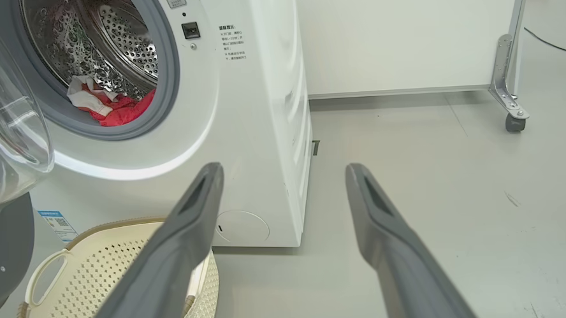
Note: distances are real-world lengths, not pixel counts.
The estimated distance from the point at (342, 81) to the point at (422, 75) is 9.8 inches.
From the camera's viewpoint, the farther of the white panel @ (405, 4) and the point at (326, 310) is the white panel @ (405, 4).
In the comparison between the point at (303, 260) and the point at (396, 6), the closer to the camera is the point at (303, 260).
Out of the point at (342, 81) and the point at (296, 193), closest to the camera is the point at (296, 193).
